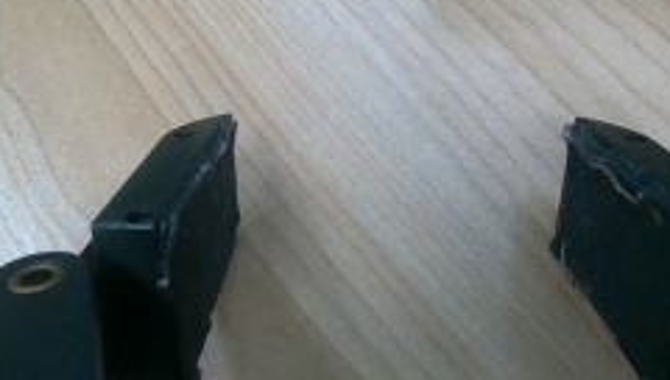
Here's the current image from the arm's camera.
Find the depth of pixel (283, 364).

9.9 cm.

Looking at this photo, what's the depth of pixel (632, 141)?

8.2 cm.

What's the range from the camera to pixel (556, 20)?

12.5 cm.

Tell me how far into the scene pixel (57, 143) sits, measured from the camera.

11.4 cm.

Camera distance of pixel (314, 124)?

11.5 cm.

Let me know the depth of pixel (607, 196).

7.9 cm.

Depth to pixel (383, 132), please.

11.5 cm.

So how far is pixel (383, 132) from pixel (632, 141)?

4.5 cm.

